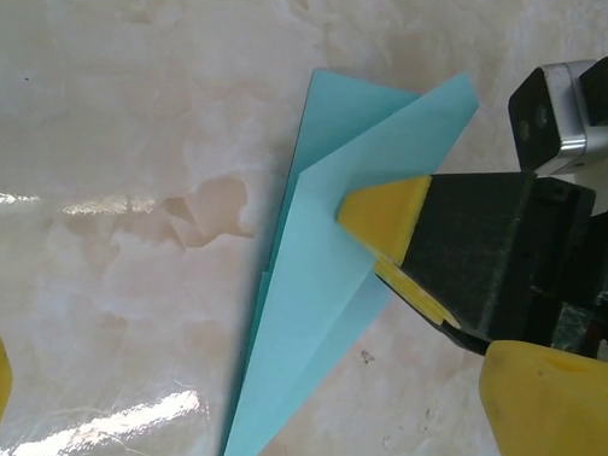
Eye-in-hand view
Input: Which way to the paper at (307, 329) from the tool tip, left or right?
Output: Right.
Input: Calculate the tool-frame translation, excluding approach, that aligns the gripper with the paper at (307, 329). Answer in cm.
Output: Right 2.6 cm; down 7.2 cm.
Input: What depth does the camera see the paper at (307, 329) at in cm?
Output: 20.4 cm.
